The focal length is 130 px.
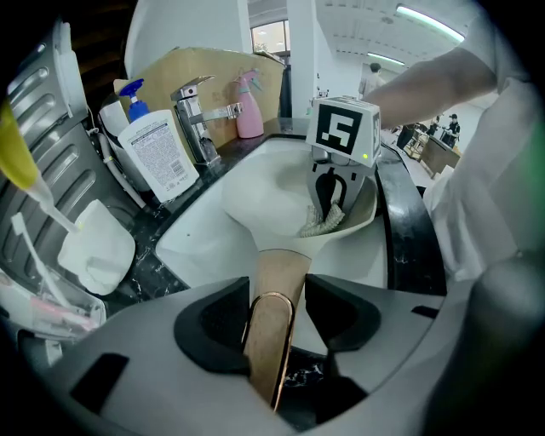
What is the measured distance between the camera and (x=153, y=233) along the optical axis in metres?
0.158

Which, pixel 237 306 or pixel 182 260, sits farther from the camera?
pixel 182 260

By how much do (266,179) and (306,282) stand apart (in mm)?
251

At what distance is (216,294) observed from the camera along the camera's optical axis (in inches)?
2.40

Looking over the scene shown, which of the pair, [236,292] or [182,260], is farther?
[182,260]

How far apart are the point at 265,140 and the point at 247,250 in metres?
0.348

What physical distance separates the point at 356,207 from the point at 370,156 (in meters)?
0.110

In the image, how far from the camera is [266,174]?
11.57 inches

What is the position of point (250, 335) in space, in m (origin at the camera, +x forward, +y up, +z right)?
(0.070, -0.083, -0.016)

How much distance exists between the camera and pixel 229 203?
0.201 m

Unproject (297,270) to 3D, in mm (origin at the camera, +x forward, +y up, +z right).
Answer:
(112, -50, 22)

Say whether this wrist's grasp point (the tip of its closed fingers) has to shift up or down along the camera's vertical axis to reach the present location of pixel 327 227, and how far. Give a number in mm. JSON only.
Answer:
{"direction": "up", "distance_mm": 32}

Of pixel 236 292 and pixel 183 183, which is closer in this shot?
pixel 236 292

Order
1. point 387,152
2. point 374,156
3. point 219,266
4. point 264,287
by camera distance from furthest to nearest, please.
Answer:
point 387,152, point 219,266, point 374,156, point 264,287

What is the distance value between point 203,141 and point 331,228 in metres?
0.311

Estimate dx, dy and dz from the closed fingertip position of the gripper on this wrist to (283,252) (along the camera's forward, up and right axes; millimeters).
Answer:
(18, 16, 2)

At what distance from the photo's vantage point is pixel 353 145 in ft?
0.398

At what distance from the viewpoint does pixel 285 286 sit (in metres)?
0.100

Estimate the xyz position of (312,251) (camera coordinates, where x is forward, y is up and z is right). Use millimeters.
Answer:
(128, -38, 40)

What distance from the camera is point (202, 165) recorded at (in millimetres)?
271

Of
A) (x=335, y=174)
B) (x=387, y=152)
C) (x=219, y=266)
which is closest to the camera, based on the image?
(x=219, y=266)

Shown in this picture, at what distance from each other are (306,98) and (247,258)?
1.652 meters

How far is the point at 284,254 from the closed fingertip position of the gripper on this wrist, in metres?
0.022

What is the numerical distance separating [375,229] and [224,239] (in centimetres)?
21.4

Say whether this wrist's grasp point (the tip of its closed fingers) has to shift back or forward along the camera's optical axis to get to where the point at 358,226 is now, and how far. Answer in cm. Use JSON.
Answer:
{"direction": "forward", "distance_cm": 3.6}

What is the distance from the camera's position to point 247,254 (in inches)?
6.44

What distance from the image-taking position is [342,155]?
14.0cm
